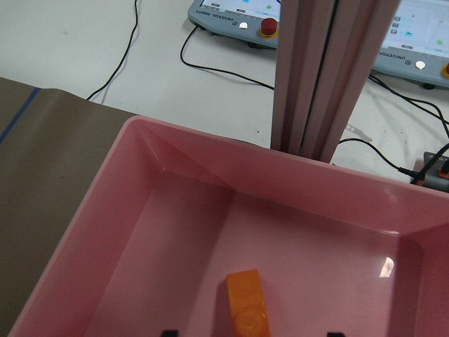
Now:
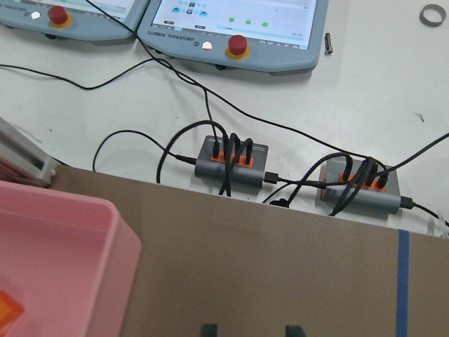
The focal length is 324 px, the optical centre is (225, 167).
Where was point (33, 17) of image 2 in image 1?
[241, 26]
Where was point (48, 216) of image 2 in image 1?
[341, 212]
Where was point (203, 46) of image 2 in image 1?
[415, 65]
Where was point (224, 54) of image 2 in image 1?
[440, 74]
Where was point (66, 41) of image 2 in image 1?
[264, 50]
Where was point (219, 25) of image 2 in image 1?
[428, 47]
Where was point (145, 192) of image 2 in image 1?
hidden
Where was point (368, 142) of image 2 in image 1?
out of view
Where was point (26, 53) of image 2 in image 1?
[227, 58]
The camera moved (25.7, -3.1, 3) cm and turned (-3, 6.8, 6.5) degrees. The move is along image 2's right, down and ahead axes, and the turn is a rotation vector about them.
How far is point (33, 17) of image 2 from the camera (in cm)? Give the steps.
Match in image 1: (241, 26)
Lens distortion: small
With the camera's turn undone = (241, 26) rotated by (3, -6.8, -6.5) degrees = (185, 6)
Disparity in x = 185 − 33 = 152 px
Pixels from centre = 185 − 225 = -40 px
Depth = (focal length × move right − pixels from centre × move ahead) / disparity = (324 × 25.7 − (-40) × 3) / 152 = (8326.8 − (-120)) / 152 = 8446.8 / 152 = 55.6 cm
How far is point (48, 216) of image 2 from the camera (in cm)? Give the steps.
Match in image 1: (341, 212)
Lens distortion: small
With the camera's turn undone = (341, 212) rotated by (3, -6.8, -6.5) degrees = (302, 183)
Disparity in x = 302 − 48 = 254 px
Pixels from centre = 302 − 225 = 77 px
Depth = (focal length × move right − pixels from centre × move ahead) / disparity = (324 × 25.7 − 77 × 3) / 254 = (8326.8 − 231) / 254 = 8095.8 / 254 = 31.9 cm
